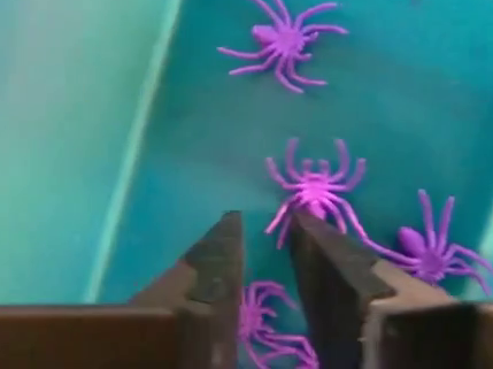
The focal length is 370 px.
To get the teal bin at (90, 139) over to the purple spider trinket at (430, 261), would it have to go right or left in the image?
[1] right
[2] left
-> [1] right
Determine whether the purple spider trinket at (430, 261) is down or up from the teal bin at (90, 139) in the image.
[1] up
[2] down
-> [2] down
